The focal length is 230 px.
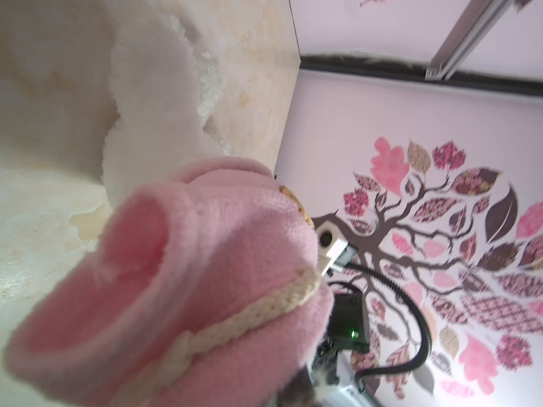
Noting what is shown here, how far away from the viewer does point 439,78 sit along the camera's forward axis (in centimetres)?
68.3

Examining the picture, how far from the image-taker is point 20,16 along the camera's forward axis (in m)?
0.13

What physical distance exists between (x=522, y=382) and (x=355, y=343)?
26.26 inches

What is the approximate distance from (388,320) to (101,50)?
2.771ft

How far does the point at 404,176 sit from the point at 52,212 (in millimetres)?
792

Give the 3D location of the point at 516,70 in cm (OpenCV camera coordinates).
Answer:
(64.8, -32.9, 61.4)

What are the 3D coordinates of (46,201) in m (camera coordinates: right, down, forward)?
(-0.168, -0.002, 0.169)

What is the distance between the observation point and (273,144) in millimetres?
664

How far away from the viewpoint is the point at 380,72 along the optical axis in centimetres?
73.5

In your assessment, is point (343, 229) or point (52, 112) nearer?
point (52, 112)

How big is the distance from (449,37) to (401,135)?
245 mm

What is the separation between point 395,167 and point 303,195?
0.29m

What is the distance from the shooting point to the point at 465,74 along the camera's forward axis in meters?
0.67

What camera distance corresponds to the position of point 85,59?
0.17m

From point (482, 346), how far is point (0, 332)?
3.109ft

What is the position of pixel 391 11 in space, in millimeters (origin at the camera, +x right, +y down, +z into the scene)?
(295, -444, 562)

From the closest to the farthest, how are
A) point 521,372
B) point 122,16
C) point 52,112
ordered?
point 52,112, point 122,16, point 521,372

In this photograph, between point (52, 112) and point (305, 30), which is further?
point (305, 30)

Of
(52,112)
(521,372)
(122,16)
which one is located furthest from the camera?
(521,372)

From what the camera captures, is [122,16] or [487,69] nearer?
[122,16]

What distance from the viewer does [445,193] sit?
27.00 inches

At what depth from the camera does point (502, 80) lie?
647 millimetres

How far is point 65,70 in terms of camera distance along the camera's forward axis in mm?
158
